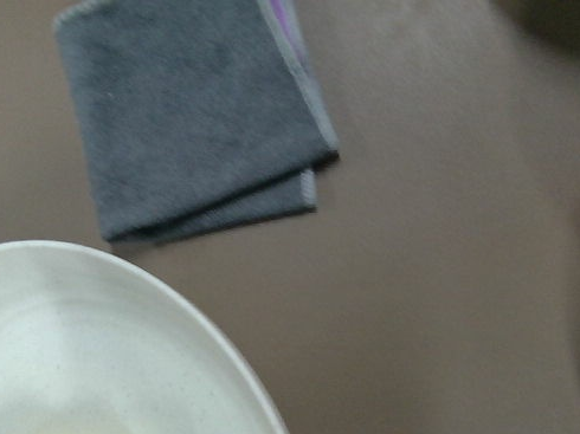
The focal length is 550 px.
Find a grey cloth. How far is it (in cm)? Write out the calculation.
Location: (204, 121)
Edge pixels: (80, 131), (314, 81)
Span in the image = sqrt((314 - 80)^2 + (131 - 81)^2) = 239 px
True span: about 12.8 cm
Depth = focal length * true span / span in the image = 550 * 12.8 / 239 = 29.5 cm
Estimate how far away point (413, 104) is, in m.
0.262
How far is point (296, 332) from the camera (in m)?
0.277
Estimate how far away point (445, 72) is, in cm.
25.6
